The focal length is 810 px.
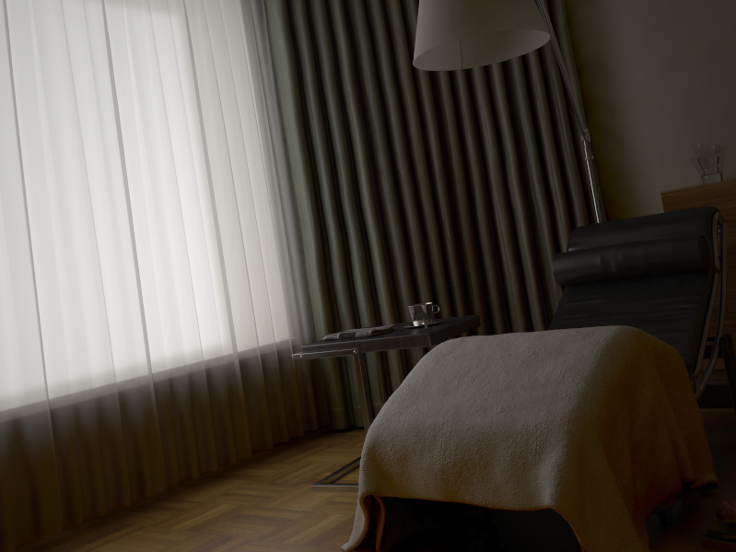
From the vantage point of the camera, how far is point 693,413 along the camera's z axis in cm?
242

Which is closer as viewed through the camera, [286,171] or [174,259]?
[174,259]

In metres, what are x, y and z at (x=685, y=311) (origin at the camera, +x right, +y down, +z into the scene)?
(1.09, 0.12, 2.88)

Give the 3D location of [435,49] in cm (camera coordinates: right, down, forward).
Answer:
(24, -79, 280)

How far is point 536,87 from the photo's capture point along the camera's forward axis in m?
4.10

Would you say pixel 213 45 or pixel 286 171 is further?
pixel 286 171

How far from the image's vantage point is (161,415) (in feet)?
10.6

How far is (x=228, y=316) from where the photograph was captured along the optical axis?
139 inches

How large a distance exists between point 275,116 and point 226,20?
51 cm

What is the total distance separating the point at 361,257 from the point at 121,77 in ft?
4.59

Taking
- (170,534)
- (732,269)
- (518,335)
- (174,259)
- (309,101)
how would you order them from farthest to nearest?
1. (309,101)
2. (732,269)
3. (174,259)
4. (170,534)
5. (518,335)

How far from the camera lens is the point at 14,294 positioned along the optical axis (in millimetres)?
2748

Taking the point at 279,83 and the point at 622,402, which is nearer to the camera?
the point at 622,402

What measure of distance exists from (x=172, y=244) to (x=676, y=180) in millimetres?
2496

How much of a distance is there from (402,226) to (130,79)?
1.47m

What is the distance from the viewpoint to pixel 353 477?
3111 mm

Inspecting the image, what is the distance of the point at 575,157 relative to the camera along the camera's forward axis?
13.5 ft

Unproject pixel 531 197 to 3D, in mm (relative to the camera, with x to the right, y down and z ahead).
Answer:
(826, -397, 4127)

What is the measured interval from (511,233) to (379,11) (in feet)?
4.24

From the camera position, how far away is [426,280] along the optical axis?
13.1 ft

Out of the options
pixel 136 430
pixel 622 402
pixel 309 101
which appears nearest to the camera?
pixel 622 402

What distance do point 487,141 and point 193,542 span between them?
2.41 metres

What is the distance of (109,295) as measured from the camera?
10.2 ft
